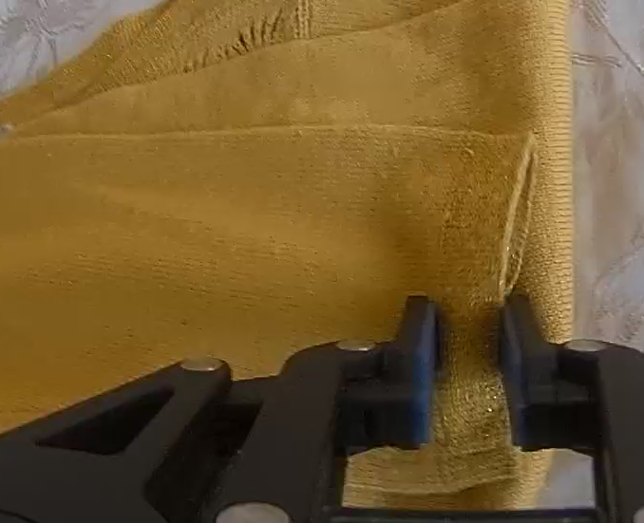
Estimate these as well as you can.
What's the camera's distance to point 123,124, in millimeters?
Roughly 215 mm
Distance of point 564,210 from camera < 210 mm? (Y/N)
Y
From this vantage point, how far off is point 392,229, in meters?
Roughly 0.164 m
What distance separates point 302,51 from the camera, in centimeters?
Roughly 19.4 cm
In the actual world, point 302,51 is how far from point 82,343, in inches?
Roughly 4.1 in
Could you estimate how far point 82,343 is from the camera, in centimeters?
Roughly 19.6 cm
